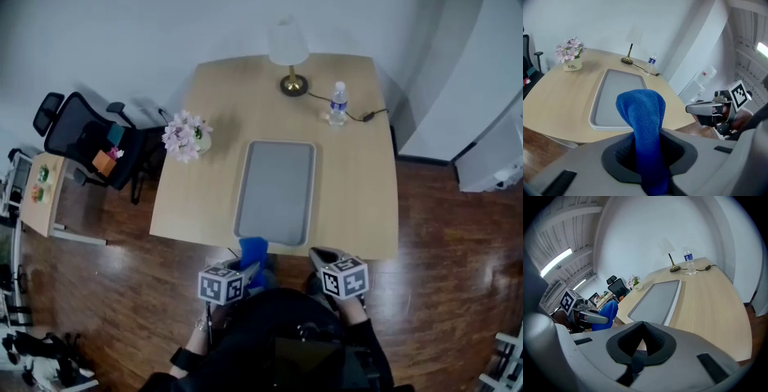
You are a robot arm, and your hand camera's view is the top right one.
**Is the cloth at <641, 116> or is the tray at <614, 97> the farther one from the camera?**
the tray

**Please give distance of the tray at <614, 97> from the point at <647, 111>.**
24.5 centimeters

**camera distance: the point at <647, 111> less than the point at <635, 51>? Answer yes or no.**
yes

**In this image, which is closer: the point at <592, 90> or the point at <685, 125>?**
the point at <592, 90>

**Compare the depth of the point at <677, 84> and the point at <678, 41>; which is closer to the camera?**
the point at <678, 41>

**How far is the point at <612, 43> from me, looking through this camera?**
69.0 centimeters

